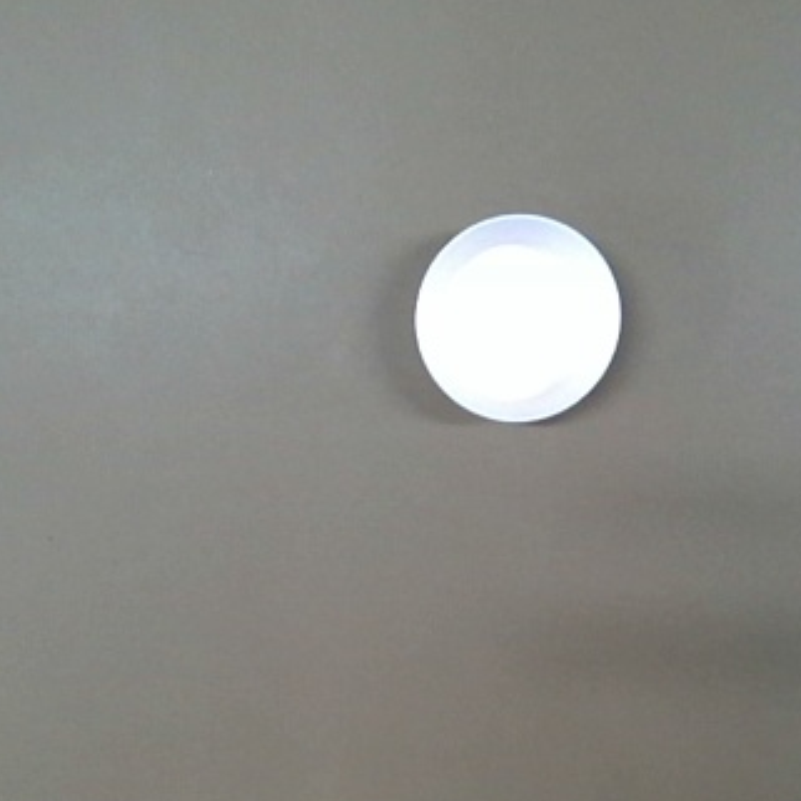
### What's the actual width across the white bowl seen at x=517, y=315? Answer in a sentence.
The white bowl seen at x=517, y=315 has a width of 12.4 cm.

### Checking: how far is the white bowl seen at x=517, y=315 from my camera right now? Answer in a sentence.
Seen from the camera, the white bowl seen at x=517, y=315 lies at a depth of 60.4 cm.

